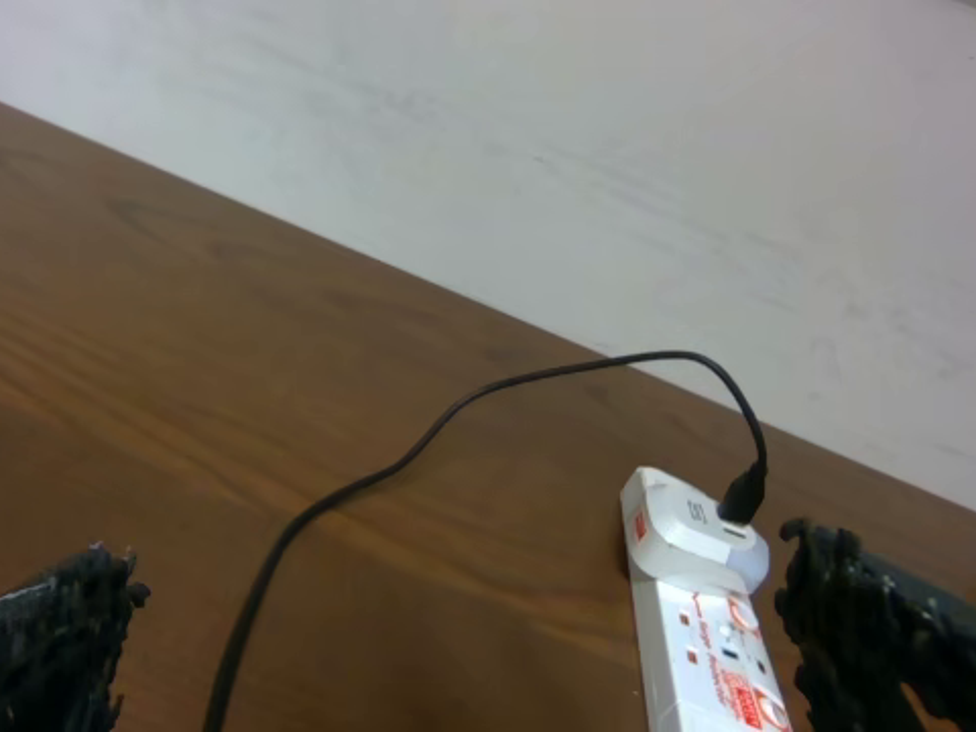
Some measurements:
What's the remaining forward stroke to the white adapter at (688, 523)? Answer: 19.9 centimetres
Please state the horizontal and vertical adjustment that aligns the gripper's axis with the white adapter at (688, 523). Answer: Right 12.5 centimetres; down 14.2 centimetres
